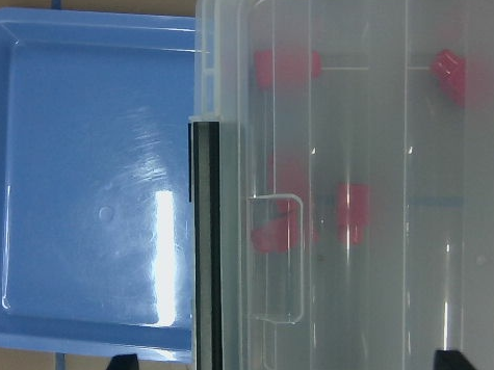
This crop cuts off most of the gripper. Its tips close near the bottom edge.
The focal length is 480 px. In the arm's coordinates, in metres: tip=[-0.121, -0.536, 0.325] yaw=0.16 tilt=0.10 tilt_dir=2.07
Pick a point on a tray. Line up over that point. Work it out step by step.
Tray: pixel (87, 177)
Where the gripper would land: (272, 240)
Offset right in the picture ≈ -0.186 m
Offset up in the picture ≈ 0.067 m
Picture right, in the arm's axes = (cos(yaw), sin(yaw)) = (cos(0.16), sin(0.16)) = (0.987, 0.159)
Picture up, in the arm's axes = (-sin(yaw), cos(yaw)) = (-0.159, 0.987)
Move = offset right · picture right + offset up · picture up = -0.186 · (0.987, 0.159) + 0.067 · (-0.159, 0.987) = (-0.194, 0.037) m
Goal = tip + move = (-0.121, -0.536) + (-0.194, 0.037) = (-0.315, -0.499) m
Distance to move = √((-0.194)² + 0.037²) = 0.197 m
Lined up already (within 0.02 m)? 0.197 ≥ 0.02, so no
